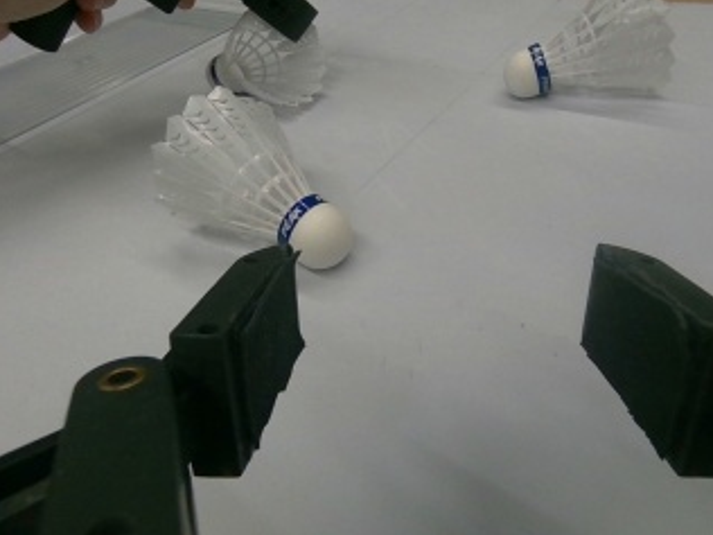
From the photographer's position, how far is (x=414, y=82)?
30.9cm

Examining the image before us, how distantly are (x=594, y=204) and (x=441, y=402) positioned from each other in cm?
11.4

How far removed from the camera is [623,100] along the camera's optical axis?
25.5 centimetres

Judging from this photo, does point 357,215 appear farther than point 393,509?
Yes

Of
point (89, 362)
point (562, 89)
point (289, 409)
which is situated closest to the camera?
point (289, 409)

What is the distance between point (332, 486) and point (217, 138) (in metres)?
0.13

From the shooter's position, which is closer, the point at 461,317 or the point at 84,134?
the point at 461,317

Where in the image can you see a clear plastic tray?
(37, 91)

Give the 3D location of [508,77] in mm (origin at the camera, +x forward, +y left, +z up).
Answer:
(266, -85, 106)

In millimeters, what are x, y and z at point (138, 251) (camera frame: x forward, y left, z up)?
(230, 97, 7)

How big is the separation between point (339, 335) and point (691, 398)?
11.9cm

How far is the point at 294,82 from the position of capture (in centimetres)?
30.8

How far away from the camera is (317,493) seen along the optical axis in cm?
13.6

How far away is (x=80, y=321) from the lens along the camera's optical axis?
0.667ft

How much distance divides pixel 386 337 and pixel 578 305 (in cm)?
6.7

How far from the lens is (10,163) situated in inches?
12.46

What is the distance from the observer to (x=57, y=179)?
292 mm

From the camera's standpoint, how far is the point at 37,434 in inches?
6.61
